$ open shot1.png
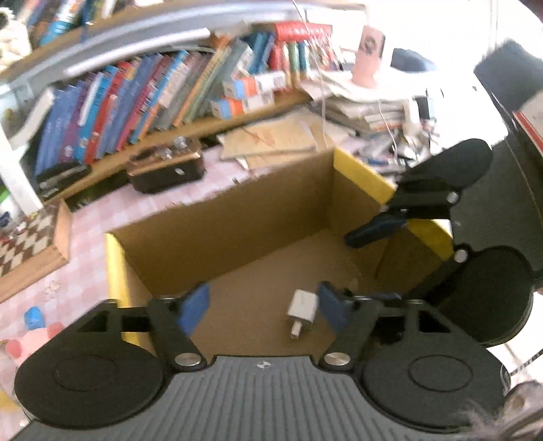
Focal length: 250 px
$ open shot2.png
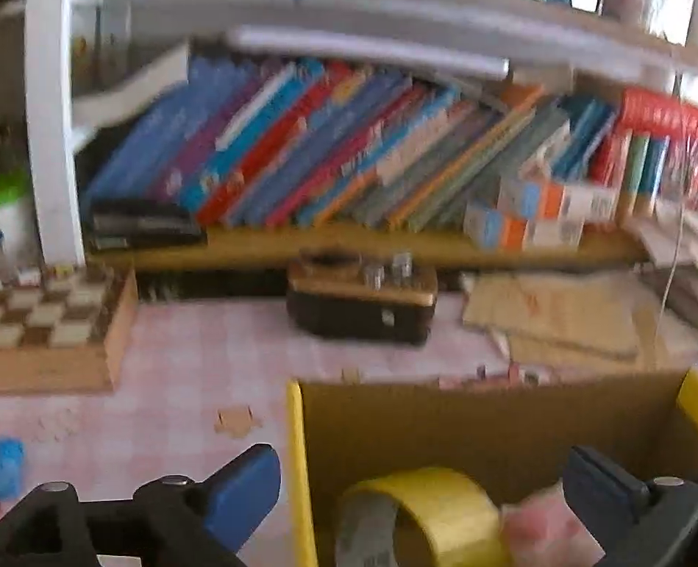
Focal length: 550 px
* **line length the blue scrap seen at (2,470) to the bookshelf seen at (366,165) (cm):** 47.9
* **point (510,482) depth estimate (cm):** 29.9
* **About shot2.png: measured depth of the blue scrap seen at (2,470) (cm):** 30.0
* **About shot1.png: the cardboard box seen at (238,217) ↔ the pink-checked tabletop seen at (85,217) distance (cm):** 34.7
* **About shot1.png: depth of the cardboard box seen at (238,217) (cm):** 24.1
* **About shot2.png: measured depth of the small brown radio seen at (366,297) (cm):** 47.8
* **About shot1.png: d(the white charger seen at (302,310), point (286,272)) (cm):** 6.9
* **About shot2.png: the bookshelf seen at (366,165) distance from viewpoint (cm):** 61.8
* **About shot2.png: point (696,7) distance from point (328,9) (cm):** 44.1
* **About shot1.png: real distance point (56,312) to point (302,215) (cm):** 36.4
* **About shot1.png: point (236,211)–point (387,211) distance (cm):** 13.3
